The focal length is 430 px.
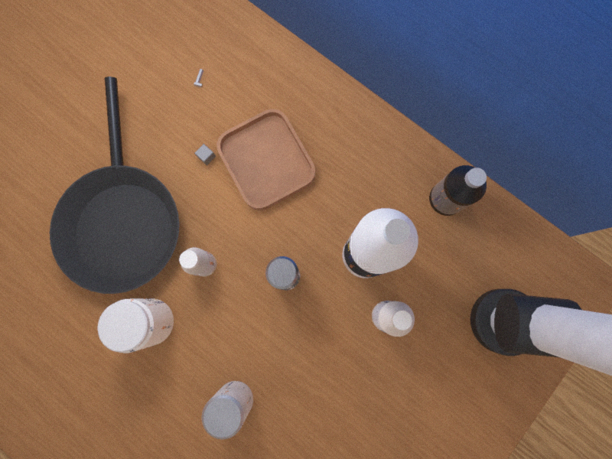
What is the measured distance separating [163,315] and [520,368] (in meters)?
0.654

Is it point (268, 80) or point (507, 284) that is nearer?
point (507, 284)

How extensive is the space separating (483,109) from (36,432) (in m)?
1.129

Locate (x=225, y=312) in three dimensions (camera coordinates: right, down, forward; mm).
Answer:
(-152, 157, 816)

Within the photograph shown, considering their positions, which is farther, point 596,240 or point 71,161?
point 596,240

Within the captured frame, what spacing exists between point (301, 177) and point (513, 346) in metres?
0.469

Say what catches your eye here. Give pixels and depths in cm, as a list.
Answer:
- bottle (458, 190): 72.1 cm
- can (282, 273): 69.2 cm
- pan (114, 221): 84.1 cm

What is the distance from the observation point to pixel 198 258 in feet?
2.390

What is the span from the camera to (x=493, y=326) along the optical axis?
0.765 meters

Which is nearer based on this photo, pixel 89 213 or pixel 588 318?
pixel 588 318

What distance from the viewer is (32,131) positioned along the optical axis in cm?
87.5

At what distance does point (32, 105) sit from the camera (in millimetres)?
883

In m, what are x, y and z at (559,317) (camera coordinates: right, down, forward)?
(0.338, 0.118, 0.576)

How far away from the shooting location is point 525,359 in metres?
0.797

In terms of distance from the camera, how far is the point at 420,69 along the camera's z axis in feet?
3.393

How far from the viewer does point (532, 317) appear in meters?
0.636

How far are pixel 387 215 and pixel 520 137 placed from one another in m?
0.599

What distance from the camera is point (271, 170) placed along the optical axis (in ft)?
2.802
